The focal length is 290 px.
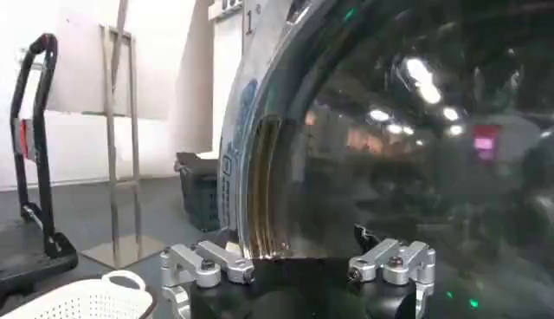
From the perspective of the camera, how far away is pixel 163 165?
10.429 feet

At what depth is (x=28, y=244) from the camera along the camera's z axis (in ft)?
3.275

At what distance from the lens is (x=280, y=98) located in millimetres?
305

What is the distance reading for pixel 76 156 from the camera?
2.710 meters

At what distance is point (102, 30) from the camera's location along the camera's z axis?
121.0 cm

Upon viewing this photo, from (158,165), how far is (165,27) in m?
2.015

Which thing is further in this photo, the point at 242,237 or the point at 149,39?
the point at 149,39

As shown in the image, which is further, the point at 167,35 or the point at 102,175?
the point at 102,175

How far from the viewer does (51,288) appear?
702 millimetres

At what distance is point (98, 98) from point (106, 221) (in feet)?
3.017

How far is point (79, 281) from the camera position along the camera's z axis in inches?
29.17

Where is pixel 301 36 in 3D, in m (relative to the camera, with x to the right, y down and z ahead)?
(0.019, -0.115, 0.257)

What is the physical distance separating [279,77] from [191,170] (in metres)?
1.359

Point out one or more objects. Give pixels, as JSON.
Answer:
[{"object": "glass", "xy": [415, 131]}]

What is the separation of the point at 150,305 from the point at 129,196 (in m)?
1.972

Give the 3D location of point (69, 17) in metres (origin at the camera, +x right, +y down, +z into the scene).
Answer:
(-0.831, -0.579, 1.118)

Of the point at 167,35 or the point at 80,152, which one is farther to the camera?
the point at 80,152

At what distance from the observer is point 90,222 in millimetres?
1794
